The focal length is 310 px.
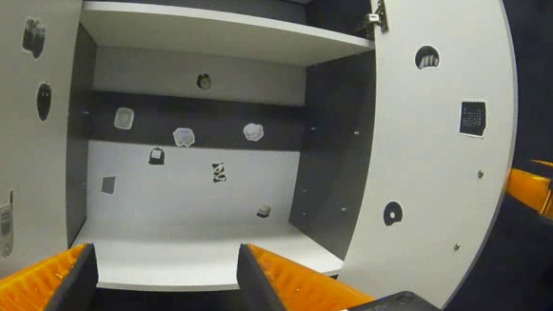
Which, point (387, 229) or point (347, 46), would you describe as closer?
point (387, 229)

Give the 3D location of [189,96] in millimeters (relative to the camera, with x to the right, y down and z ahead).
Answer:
(-178, -139, 601)

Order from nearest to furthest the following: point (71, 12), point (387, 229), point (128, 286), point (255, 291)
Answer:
point (255, 291), point (71, 12), point (128, 286), point (387, 229)

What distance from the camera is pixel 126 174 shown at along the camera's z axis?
0.58m

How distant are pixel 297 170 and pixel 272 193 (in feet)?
0.27

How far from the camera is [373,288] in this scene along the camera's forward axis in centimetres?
41.3

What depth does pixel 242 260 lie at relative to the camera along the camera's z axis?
150 millimetres

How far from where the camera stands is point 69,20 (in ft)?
0.81

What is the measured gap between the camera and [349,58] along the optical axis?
0.56 m

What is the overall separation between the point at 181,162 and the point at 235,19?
0.36 m

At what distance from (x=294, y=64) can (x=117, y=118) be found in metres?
0.42

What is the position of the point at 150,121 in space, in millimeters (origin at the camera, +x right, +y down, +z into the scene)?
(-255, -78, 577)

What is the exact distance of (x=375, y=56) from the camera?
483mm

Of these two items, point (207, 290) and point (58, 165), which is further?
point (207, 290)

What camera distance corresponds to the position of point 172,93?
58.7 cm

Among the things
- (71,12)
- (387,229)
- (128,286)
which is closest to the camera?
(71,12)

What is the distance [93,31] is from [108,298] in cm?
62.1

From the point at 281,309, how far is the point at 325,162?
1.751 ft

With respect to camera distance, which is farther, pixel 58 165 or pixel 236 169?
pixel 236 169

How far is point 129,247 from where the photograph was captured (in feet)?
1.56

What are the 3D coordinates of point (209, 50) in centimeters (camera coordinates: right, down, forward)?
(-12.5, -23.8, 56.5)

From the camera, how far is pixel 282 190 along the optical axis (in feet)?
2.34

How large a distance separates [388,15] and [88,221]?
72.6cm
